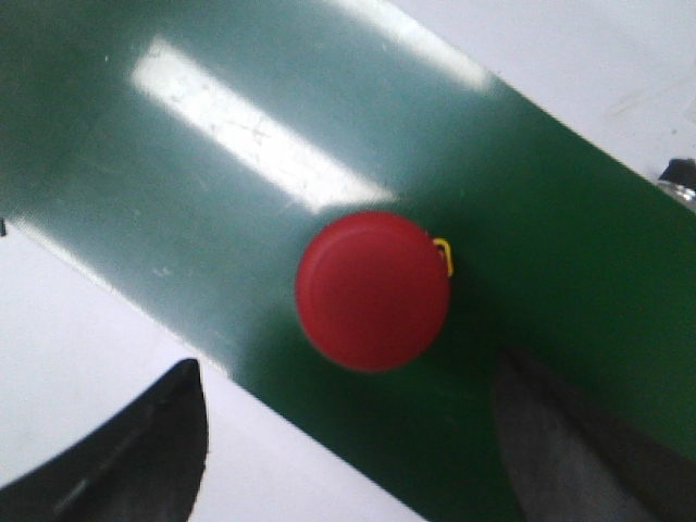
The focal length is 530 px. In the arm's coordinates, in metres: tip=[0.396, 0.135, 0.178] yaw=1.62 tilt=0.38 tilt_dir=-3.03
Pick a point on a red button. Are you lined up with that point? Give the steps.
Red button: pixel (373, 283)
Spot straight below the gripper: (360, 369)
Error right in the picture ≈ 0.004 m
Error up in the picture ≈ 0.024 m
Picture right, in the arm's axes = (cos(yaw), sin(yaw)) = (cos(1.62), sin(1.62)) = (-0.049, 0.999)
Picture up, in the arm's axes = (-sin(yaw), cos(yaw)) = (-0.999, -0.049)
Move = error right · picture right + error up · picture up = 0.004 · (-0.049, 0.999) + 0.024 · (-0.999, -0.049) = (-0.024, 0.003) m
New position = tip + move = (0.396, 0.135) + (-0.024, 0.003) = (0.372, 0.138) m
Distance to move = √((-0.024)² + 0.003²) = 0.024 m
Lined up (within 0.02 m)? 0.024 ≥ 0.02, so no
